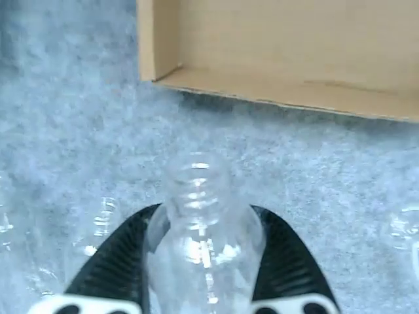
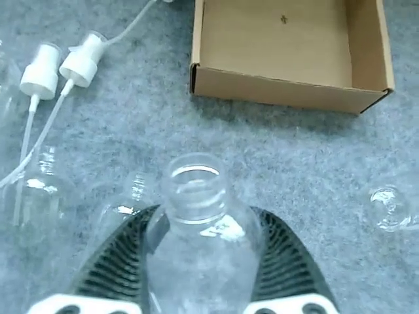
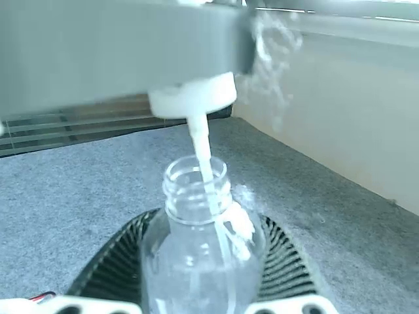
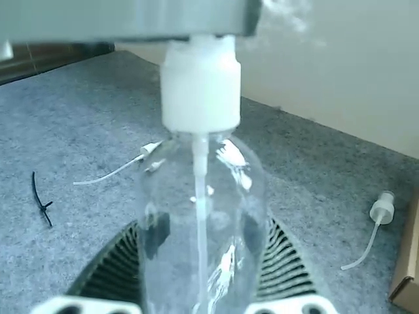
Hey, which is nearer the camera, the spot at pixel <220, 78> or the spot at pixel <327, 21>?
The spot at pixel <220, 78>.
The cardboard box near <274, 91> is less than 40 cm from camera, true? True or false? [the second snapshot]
True.
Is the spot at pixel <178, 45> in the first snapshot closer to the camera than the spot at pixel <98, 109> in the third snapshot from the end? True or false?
True.
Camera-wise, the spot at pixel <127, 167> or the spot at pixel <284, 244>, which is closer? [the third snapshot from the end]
The spot at pixel <284, 244>.
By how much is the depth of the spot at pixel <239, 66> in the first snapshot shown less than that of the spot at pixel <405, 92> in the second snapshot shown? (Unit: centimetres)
12.8 cm.
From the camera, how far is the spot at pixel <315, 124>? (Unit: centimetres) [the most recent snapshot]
52.5 cm.
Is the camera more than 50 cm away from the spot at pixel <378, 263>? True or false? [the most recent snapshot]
False.
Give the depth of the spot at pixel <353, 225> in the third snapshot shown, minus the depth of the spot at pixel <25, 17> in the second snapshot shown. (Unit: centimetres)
18.7 cm.
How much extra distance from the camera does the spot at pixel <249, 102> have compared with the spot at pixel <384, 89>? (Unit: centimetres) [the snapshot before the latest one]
30.1 cm.
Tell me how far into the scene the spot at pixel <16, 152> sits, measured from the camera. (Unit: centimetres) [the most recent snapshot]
44.3 cm.
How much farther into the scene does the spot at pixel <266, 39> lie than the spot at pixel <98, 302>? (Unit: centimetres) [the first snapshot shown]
6.9 cm.
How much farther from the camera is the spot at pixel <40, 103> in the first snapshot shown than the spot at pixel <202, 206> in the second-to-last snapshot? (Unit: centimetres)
6.0 cm.
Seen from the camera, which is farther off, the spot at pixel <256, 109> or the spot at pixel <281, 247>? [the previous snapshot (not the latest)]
The spot at pixel <256, 109>.
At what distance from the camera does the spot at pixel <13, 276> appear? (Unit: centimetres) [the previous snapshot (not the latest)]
32.4 cm.
